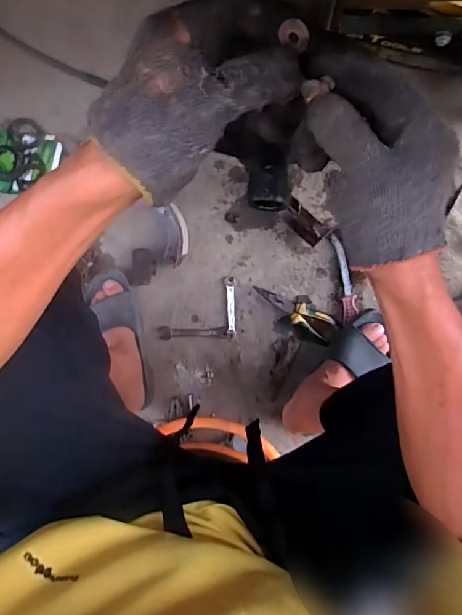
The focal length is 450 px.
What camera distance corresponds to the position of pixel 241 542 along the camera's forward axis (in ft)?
1.562

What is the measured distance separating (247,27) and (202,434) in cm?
74.4

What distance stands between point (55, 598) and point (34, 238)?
23.0 cm

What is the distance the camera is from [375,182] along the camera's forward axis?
273 mm

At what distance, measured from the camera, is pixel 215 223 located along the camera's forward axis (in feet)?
2.853

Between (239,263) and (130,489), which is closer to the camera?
(130,489)

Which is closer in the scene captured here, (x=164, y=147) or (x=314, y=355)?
(x=164, y=147)

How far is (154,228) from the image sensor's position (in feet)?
2.837

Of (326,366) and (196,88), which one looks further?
(326,366)

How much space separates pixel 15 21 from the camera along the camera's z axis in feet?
2.716

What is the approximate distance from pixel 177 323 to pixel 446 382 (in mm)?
617

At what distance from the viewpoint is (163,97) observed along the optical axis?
0.258 m

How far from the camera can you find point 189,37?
25.7 cm

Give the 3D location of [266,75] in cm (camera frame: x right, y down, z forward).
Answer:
(2.1, -13.6, 26.5)

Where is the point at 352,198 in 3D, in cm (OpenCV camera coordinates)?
(7.7, -6.9, 28.5)

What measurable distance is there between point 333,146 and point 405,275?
0.096m

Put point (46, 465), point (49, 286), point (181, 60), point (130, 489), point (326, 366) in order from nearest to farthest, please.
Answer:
1. point (181, 60)
2. point (49, 286)
3. point (46, 465)
4. point (130, 489)
5. point (326, 366)

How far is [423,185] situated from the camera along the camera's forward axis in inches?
10.83

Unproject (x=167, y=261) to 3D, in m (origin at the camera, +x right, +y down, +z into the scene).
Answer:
(-0.123, -0.089, 0.869)

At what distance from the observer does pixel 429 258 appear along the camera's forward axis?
30.0 centimetres

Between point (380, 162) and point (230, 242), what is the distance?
0.610m

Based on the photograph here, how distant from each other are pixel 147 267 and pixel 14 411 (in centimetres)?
44.6

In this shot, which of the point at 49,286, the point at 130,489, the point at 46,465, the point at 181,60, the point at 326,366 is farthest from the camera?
the point at 326,366
